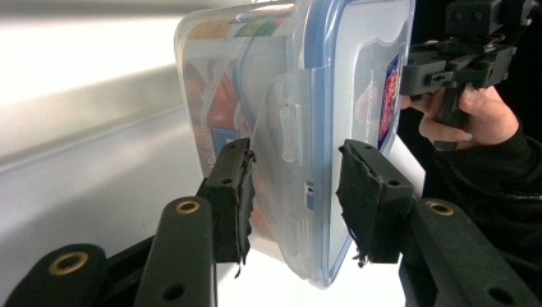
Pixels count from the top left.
### Checking: how far is the point at (393, 276) from my camera right now?
Depth: 280 millimetres.

### Checking: how far is the point at (92, 233) from my camera right now?
Depth: 143 millimetres.

### Checking: how far is the point at (125, 79) from my camera right now?
Depth: 188 millimetres.

### Checking: how far is the point at (269, 119) from my camera right now?
Depth: 103 millimetres.

### Checking: how far is the point at (402, 72) from my camera right now?
Depth: 224 millimetres.

### Checking: how far is the point at (88, 92) from my camera right now?
Depth: 167 millimetres.

